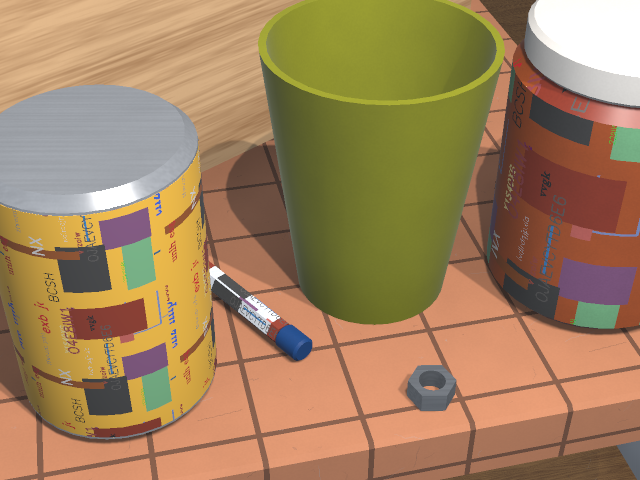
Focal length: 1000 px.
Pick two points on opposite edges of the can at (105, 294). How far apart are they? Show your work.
Actual size ≈ 12.6 cm
Edge pixels: (88, 85), (118, 438)
Size in the image = √((118 − 88)² + (438 − 85)²) = 354 px
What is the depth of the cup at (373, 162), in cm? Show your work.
Actual size ≈ 7.5 cm
Edge pixels: (278, 162), (475, 162)
Size in the image = 475 − 278 = 197 px
Depth = focal length × actual size ÷ size in the image = 1000 × 7.5 ÷ 197 = 38.1 cm
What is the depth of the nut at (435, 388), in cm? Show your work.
Actual size ≈ 1.8 cm
Edge pixels: (407, 388), (455, 388)
Size in the image = 455 − 407 = 48 px
Depth = focal length × actual size ÷ size in the image = 1000 × 1.8 ÷ 48 = 37.5 cm
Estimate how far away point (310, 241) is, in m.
0.396
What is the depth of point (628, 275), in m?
0.387
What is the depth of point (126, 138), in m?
0.323
